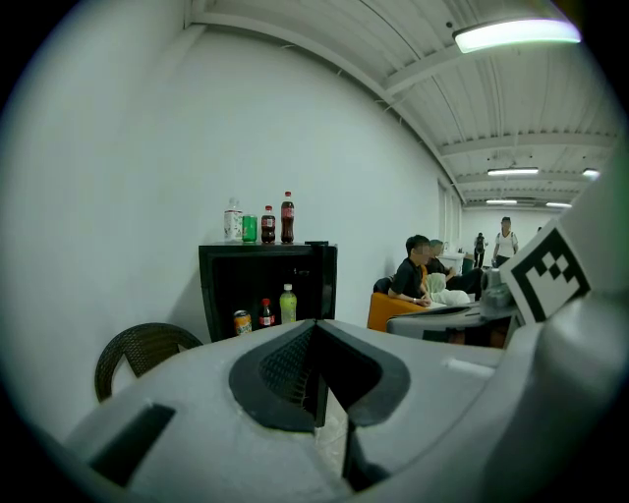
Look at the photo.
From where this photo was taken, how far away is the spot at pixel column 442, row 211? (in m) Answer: Looks like 2.623 m.
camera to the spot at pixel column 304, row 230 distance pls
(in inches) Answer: Maybe 37.3 in.
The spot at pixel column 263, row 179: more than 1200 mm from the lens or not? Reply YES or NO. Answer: NO
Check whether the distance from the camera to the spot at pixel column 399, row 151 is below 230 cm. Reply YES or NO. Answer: YES
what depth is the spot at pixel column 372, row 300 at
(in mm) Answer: Roughly 1356 mm from the viewpoint.
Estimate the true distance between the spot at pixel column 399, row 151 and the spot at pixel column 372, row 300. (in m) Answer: roughly 1.802 m
